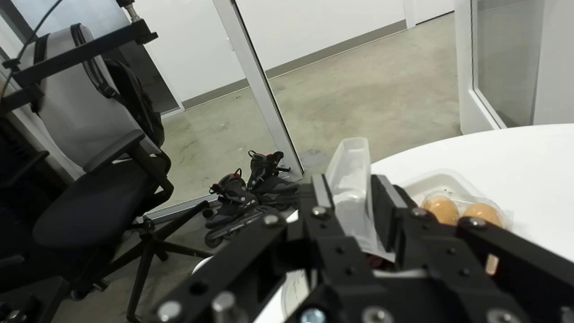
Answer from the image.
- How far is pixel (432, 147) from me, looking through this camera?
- 0.59 m
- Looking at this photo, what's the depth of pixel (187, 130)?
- 2.93 m
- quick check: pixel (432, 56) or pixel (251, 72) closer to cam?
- pixel (251, 72)
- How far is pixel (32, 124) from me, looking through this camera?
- 1.56 m
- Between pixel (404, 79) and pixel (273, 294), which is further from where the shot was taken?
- pixel (404, 79)
